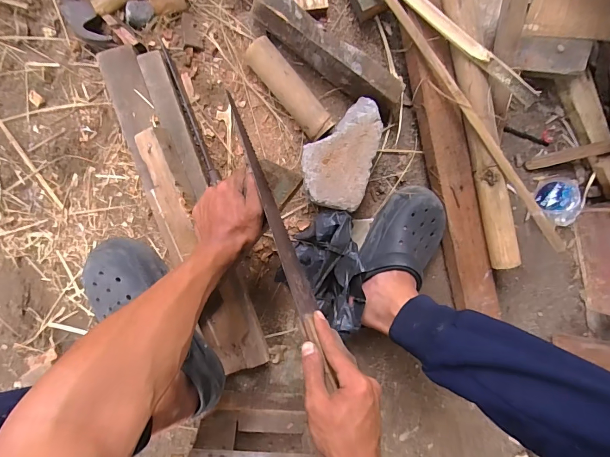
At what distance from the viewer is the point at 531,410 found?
0.407 meters

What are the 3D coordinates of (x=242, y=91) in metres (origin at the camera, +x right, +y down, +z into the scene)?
(-0.110, -0.237, 0.620)

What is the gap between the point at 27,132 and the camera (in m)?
0.586

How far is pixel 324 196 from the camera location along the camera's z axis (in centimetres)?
58.2

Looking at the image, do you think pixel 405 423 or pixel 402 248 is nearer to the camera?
pixel 402 248

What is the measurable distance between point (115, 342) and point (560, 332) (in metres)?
0.785

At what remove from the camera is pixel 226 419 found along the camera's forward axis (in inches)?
23.28

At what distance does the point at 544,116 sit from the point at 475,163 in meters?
0.203

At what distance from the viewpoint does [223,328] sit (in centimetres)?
55.5

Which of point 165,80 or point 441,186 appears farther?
point 441,186

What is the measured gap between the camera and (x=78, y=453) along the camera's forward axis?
0.208m

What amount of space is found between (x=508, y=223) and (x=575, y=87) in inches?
11.39

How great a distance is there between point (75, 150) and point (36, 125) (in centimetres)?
7.1

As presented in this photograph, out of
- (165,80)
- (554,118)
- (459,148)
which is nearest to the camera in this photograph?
(165,80)

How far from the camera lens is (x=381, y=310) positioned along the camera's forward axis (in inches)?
22.33

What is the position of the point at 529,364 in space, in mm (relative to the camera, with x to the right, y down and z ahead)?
(258, 157, 432)

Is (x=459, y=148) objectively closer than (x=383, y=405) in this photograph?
Yes

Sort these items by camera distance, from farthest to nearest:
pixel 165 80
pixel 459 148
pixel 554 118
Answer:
pixel 554 118, pixel 459 148, pixel 165 80

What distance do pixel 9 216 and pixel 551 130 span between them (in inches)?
39.25

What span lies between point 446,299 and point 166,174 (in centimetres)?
54.7

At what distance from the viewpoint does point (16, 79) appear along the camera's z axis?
577mm

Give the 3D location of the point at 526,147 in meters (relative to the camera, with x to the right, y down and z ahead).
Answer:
(0.413, -0.152, 0.701)

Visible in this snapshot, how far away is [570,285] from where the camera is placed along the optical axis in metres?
0.725
